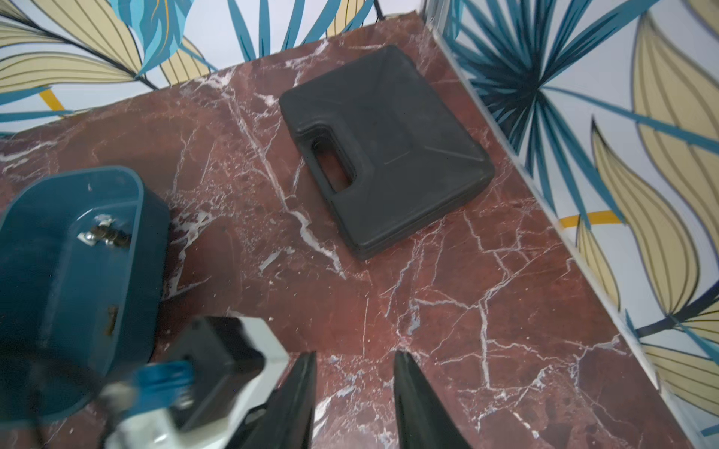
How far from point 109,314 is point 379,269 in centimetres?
33.7

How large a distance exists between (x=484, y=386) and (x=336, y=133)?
0.32m

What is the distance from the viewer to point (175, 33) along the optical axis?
40.2 cm

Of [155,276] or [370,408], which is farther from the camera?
[155,276]

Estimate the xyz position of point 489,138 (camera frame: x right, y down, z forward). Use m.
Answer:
(0.201, -0.113, 0.372)

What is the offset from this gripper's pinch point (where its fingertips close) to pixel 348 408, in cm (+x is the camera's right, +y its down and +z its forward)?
(-0.5, 13.7, 17.5)

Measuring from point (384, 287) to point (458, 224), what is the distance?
0.412 feet

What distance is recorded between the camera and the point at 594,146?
297 mm

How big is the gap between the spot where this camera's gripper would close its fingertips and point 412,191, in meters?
0.21

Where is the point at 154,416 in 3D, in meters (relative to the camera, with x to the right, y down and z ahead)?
(-0.077, 0.071, 0.098)

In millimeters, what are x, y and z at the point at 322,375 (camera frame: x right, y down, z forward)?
(-34, 161, 282)

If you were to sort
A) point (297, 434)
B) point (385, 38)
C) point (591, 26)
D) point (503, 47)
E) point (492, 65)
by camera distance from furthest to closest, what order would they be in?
point (385, 38) > point (492, 65) > point (503, 47) > point (591, 26) > point (297, 434)

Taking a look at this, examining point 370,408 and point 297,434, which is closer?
point 297,434

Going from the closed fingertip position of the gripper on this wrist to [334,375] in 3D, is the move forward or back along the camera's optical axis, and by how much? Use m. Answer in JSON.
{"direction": "forward", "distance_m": 0.186}

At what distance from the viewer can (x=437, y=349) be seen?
0.28 metres

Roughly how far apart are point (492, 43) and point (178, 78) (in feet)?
1.77

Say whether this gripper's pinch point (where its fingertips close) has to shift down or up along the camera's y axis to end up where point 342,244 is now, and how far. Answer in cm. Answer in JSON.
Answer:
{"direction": "up", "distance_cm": 2.2}

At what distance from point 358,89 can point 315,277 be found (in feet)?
0.77

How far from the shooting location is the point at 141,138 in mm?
403

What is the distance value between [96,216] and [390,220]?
1.342 ft

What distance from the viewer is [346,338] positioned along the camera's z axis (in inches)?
11.56

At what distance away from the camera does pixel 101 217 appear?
35.4cm

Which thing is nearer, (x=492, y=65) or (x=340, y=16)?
(x=492, y=65)

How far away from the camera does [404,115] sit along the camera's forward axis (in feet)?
1.03

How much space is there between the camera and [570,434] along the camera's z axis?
254 mm

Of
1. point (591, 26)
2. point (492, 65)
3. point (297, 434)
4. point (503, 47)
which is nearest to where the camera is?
point (297, 434)

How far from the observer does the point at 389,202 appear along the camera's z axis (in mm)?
275
